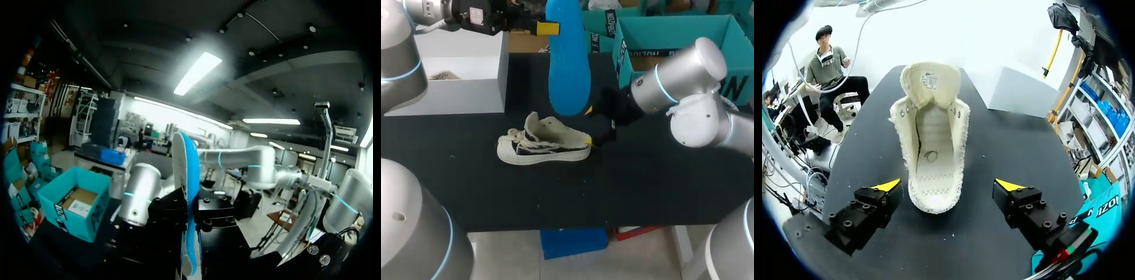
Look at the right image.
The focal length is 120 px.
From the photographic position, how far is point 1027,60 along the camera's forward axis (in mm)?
1172

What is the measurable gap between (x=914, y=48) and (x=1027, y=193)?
5.238ft

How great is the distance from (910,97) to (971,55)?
44.9 cm

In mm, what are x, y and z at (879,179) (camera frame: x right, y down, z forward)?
(-117, 67, 171)

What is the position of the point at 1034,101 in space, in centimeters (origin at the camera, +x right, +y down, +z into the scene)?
(28.9, -12.7, 33.6)

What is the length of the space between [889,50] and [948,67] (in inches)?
60.19

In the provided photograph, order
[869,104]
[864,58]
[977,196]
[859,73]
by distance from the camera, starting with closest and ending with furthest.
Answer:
[977,196] < [869,104] < [864,58] < [859,73]

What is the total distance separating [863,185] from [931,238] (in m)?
0.135

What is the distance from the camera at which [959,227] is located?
0.475 feet

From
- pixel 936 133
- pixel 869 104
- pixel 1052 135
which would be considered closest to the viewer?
pixel 936 133

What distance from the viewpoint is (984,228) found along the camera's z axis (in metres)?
0.145

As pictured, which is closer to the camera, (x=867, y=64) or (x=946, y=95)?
(x=946, y=95)

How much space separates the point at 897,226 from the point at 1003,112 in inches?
15.56

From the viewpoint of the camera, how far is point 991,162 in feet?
0.750

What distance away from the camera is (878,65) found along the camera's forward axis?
119.6 cm

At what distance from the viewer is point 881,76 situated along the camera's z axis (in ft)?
4.357

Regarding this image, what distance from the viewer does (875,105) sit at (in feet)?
0.959

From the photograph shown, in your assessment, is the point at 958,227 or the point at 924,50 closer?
the point at 958,227

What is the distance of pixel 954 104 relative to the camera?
7.18 inches

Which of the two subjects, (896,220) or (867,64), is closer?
(896,220)

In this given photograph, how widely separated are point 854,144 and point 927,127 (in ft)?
0.539

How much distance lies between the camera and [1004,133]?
292mm

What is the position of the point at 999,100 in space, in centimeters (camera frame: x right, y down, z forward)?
(14.7, -11.3, 33.0)
